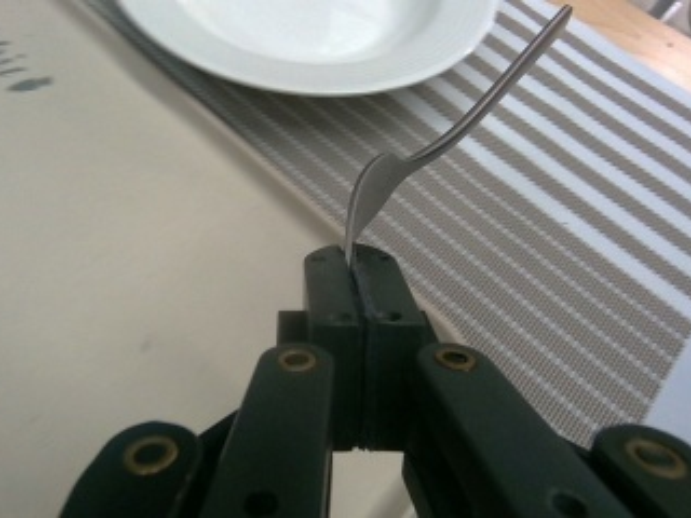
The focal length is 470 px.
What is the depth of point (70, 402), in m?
0.17
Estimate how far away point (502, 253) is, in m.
0.22
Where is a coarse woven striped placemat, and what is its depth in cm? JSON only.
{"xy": [562, 234], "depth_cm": 22.6}
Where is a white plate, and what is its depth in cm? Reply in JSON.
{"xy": [318, 48], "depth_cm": 25.6}
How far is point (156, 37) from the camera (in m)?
0.22
